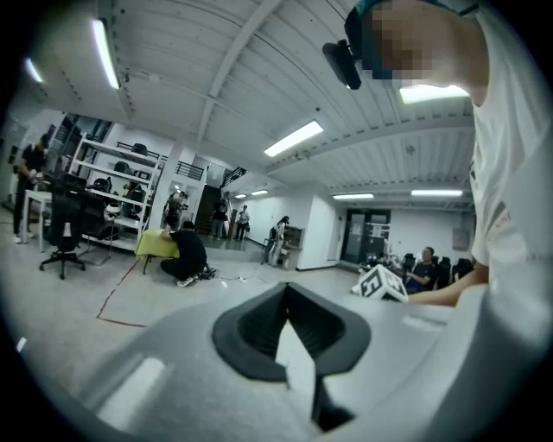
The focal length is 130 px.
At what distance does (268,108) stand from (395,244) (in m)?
5.665

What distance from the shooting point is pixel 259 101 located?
1581 mm

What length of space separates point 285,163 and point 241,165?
4.071 feet

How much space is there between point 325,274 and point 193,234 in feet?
12.878

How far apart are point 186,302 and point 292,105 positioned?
307.8cm

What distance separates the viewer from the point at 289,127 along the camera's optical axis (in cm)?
206.7

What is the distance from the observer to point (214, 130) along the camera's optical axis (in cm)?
237.1

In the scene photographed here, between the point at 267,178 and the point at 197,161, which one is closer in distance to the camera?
the point at 267,178

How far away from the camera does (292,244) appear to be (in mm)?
4013

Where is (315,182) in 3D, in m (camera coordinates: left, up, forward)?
(-1.112, 1.179, 3.958)

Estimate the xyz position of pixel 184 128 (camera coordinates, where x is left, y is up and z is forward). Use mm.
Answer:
(2253, 2154, 2268)

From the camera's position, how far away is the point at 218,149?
9.754ft

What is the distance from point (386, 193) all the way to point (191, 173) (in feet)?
31.902

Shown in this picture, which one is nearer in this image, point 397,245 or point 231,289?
point 231,289

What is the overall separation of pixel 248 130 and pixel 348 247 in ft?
18.366

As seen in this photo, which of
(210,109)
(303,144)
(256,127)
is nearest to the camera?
(210,109)

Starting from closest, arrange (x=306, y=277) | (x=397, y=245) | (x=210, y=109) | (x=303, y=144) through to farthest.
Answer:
(x=210, y=109) < (x=303, y=144) < (x=306, y=277) < (x=397, y=245)

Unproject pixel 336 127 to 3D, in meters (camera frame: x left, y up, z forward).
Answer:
(-0.933, 1.549, 1.812)

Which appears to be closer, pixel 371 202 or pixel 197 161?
pixel 371 202

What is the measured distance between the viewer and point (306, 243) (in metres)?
3.903

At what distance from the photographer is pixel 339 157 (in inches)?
103.32

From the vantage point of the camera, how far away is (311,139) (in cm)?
226.8

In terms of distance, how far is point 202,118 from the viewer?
1808 mm
